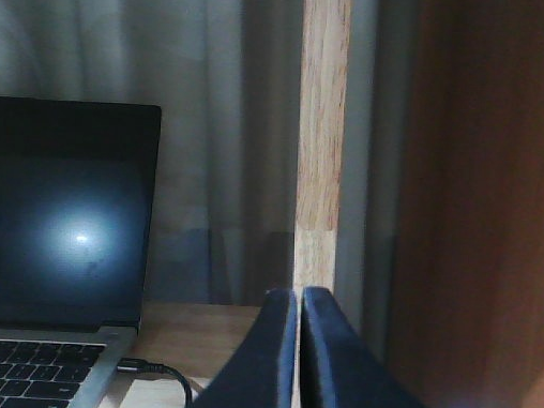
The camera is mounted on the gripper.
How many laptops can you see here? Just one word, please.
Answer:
One
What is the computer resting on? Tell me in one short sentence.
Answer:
The laptop is on a wooden surface.
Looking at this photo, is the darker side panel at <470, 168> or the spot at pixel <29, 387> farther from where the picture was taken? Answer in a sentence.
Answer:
Of the darker side panel at <470, 168> and the spot at pixel <29, 387>, the one with the larger depth is the darker side panel at <470, 168>.
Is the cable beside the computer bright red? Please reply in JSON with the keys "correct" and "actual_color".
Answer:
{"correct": false, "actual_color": "black"}
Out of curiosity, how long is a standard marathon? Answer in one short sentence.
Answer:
A standard marathon is about 42.2 kilometres long.
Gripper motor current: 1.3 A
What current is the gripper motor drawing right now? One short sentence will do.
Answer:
The gripper motor is drawing 1.3 A.
